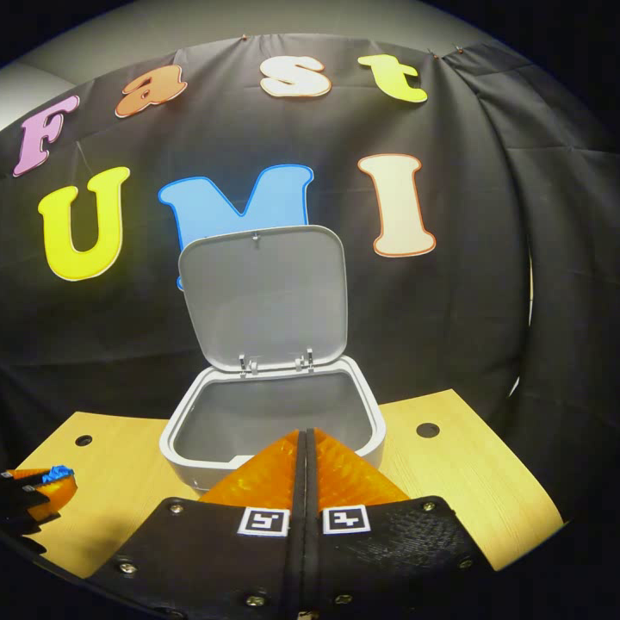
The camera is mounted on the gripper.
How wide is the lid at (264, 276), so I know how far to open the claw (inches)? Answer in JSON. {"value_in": 7.8}
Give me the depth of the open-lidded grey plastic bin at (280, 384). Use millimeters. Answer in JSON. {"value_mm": 365}
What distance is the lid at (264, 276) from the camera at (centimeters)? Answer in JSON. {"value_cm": 31.6}
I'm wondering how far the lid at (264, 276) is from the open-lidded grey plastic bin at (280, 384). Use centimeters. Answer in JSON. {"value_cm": 16.5}
